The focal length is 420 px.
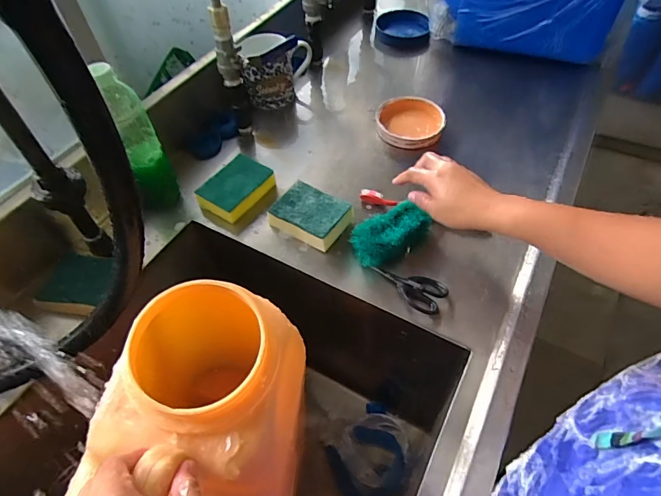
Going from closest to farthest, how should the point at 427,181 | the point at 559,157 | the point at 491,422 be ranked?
the point at 491,422 < the point at 427,181 < the point at 559,157

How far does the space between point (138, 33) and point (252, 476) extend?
67.0cm

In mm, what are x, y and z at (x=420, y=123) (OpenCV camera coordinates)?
(155, -216, 725)

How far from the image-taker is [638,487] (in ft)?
0.550

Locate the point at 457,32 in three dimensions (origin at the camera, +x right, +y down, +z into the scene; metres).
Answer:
(0.256, -0.436, 0.847)

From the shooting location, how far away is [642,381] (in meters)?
0.214

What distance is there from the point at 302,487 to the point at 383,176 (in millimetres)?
521

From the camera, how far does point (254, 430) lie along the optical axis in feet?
1.069

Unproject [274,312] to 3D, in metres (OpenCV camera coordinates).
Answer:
(-0.049, 0.058, 0.373)

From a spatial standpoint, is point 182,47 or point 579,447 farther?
point 182,47

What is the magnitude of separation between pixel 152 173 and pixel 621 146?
199.4 centimetres

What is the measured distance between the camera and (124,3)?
2.070 ft

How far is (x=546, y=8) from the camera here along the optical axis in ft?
2.450

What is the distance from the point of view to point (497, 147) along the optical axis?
698 mm

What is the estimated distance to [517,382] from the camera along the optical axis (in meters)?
0.454

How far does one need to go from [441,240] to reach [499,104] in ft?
1.157

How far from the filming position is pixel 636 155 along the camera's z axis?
180.3 centimetres

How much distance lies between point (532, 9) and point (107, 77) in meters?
0.716

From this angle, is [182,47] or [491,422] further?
[182,47]

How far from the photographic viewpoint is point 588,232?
41.0cm

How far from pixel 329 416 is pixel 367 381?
113 mm

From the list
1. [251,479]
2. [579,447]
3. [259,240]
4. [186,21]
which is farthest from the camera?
[186,21]

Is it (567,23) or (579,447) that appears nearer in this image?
(579,447)
